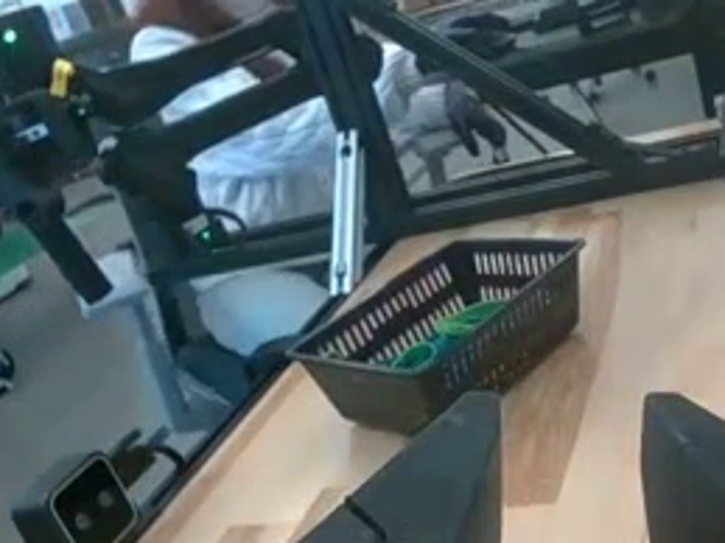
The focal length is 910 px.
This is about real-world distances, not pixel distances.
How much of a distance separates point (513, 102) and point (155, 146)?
363 millimetres

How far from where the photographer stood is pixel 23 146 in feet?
2.805

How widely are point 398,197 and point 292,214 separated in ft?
0.579

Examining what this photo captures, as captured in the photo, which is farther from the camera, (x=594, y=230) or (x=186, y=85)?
(x=186, y=85)

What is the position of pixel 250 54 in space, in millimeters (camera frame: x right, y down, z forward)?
(-105, -211, 906)

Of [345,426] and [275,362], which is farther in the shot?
[275,362]

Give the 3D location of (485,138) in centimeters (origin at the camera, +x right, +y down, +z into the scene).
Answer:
(11.9, -12.6, 85.3)

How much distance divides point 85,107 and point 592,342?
57.4 cm

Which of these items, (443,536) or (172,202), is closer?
(443,536)

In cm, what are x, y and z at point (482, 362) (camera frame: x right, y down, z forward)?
(6.5, 4.8, 47.7)

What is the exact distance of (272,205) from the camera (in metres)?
0.974

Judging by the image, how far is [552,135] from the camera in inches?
29.16

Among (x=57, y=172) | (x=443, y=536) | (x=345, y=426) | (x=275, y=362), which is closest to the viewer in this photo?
(x=443, y=536)

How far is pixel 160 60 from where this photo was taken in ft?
2.986

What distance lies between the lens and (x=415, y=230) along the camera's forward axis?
828 mm

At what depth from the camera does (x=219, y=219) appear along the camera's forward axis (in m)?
0.951

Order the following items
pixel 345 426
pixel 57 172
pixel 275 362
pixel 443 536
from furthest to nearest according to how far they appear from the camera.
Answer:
pixel 57 172
pixel 275 362
pixel 345 426
pixel 443 536

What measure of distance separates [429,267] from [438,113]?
30.7cm

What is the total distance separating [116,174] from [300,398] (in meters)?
0.415

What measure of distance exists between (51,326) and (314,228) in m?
3.312

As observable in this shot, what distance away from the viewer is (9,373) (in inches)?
136.57

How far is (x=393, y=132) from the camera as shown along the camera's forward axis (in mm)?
825

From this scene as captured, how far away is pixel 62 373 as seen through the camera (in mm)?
3362
